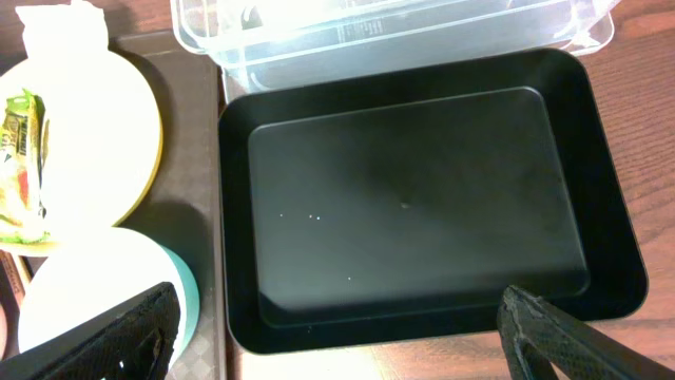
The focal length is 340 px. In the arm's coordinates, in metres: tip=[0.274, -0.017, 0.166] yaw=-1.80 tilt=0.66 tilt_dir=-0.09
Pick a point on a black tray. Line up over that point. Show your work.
Black tray: pixel (423, 191)
Spot straight below the gripper: (357, 284)
Offset right in the image ≈ 0.052 m
Offset up in the image ≈ 0.073 m
Image right, in the arm's axes = (cos(yaw), sin(yaw)) = (cos(-1.80), sin(-1.80)) = (-0.227, -0.974)
Image up, in the arm's axes = (-sin(yaw), cos(yaw)) = (0.974, -0.227)
Move = offset right × image right + offset up × image up = 0.052 × (-0.227, -0.974) + 0.073 × (0.974, -0.227) = (0.059, -0.067) m
New position = tip + move = (0.274, -0.017) + (0.059, -0.067) = (0.333, -0.084) m
Distance to move = √(0.059² + (-0.067)²) = 0.089 m
Lined up to begin with (within 0.02 m)? 0.089 ≥ 0.02, so no
